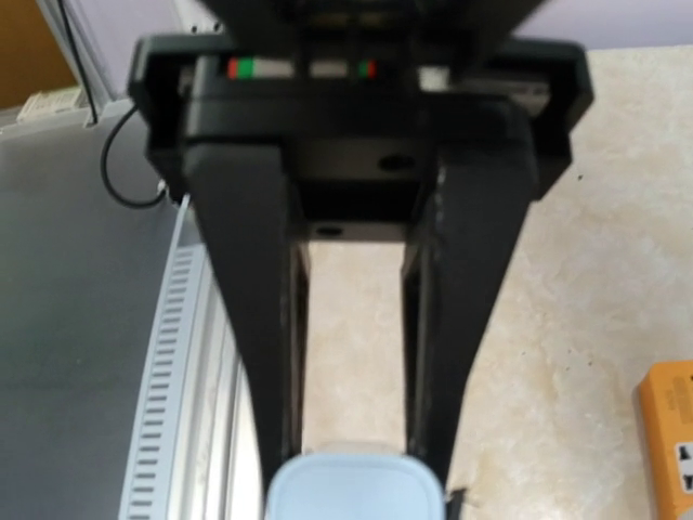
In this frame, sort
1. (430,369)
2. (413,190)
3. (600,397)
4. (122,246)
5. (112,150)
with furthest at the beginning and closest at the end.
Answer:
(112,150) > (122,246) > (600,397) > (413,190) > (430,369)

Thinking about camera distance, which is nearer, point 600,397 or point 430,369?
point 430,369

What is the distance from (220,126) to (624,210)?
47.7 cm

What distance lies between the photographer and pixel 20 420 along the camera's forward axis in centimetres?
44.0

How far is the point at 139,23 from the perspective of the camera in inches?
26.16

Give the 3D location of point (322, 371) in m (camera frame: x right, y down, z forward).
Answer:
(-0.015, 0.087, 0.430)

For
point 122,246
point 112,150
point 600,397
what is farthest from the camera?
point 112,150

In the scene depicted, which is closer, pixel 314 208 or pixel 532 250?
pixel 314 208

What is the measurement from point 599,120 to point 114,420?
0.568 m

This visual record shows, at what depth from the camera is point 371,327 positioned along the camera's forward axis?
44.8 cm

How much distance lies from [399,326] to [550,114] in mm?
338

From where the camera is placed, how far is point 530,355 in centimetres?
41.0

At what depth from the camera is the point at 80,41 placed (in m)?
0.660

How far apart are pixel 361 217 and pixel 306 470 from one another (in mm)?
79

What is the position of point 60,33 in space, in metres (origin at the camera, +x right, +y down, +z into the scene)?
(-0.365, -0.295, 0.641)

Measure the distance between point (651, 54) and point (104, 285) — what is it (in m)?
0.706

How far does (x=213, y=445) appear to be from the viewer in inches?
15.82

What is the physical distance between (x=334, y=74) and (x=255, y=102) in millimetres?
17

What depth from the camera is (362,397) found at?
0.412m

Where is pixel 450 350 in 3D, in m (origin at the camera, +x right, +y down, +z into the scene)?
(0.020, 0.017, 0.101)

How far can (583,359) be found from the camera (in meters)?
0.400

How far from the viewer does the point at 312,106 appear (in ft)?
0.342

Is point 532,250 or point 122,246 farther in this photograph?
point 122,246
